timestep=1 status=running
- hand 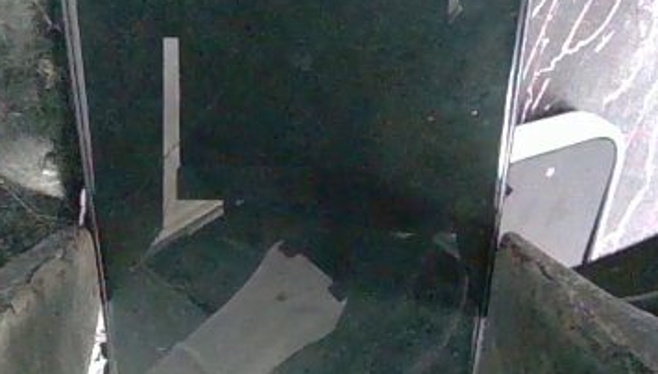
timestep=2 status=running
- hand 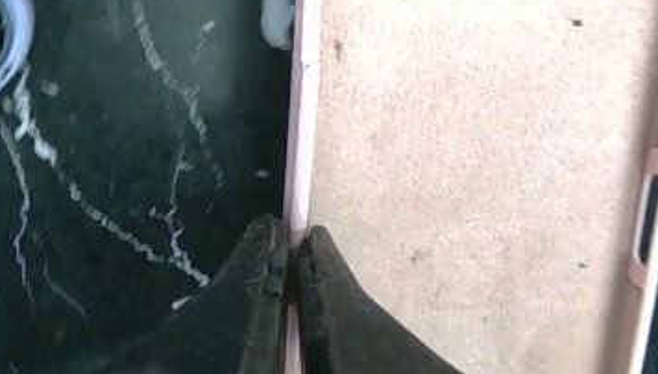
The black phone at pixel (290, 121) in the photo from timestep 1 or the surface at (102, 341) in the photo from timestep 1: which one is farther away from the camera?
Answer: the surface at (102, 341) in the photo from timestep 1
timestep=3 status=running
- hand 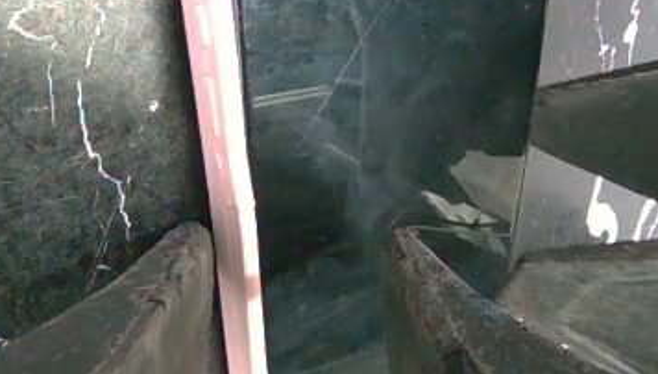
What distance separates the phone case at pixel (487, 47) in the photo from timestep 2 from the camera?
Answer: about 17.2cm
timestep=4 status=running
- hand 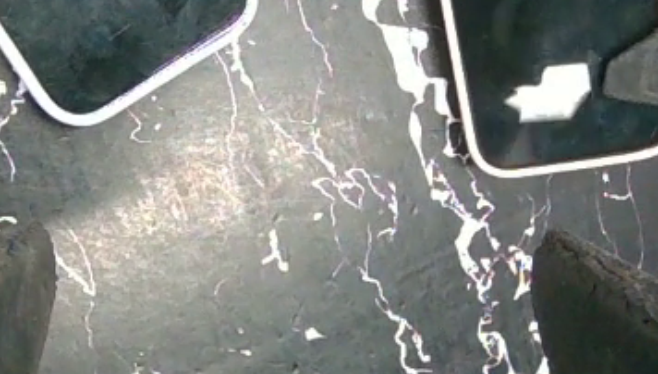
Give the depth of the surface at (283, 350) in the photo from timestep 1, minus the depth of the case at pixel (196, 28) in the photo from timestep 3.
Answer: 2.7cm
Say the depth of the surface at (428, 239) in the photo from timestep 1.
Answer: about 13.9cm
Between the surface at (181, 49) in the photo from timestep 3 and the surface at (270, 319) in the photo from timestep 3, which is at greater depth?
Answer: the surface at (270, 319) in the photo from timestep 3
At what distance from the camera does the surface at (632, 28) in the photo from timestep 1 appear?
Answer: about 21.8cm
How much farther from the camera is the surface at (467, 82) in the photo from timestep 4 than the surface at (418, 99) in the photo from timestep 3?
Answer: 14.6cm
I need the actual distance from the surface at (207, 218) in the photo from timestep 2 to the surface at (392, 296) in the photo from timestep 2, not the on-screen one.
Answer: about 4.6cm
